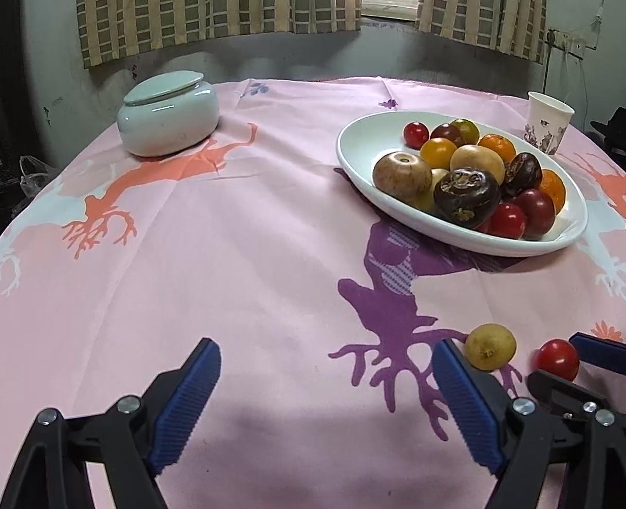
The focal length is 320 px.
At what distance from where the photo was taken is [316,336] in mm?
173

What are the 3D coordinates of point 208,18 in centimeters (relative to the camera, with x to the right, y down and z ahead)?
(-31.0, -68.4, 69.1)

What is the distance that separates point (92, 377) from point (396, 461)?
17.4 cm

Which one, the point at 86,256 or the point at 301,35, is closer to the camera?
the point at 86,256

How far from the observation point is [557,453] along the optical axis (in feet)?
0.174

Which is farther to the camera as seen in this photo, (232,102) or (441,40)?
(441,40)

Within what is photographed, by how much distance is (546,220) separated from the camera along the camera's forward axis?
199 millimetres

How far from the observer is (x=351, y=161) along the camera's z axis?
27.4cm

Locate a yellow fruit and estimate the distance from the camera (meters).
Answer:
[490, 346], 0.138 meters

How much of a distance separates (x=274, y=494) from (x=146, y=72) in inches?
46.37

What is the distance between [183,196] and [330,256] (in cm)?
15.4

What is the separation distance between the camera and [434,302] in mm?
185

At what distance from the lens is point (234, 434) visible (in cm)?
13.2

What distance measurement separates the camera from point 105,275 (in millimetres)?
202

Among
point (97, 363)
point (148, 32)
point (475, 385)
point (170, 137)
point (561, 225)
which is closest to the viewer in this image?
point (475, 385)

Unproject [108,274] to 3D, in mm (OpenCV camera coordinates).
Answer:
(-155, 15, 203)

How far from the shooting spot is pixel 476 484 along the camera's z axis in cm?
10.6

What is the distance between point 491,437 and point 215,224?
0.229 m
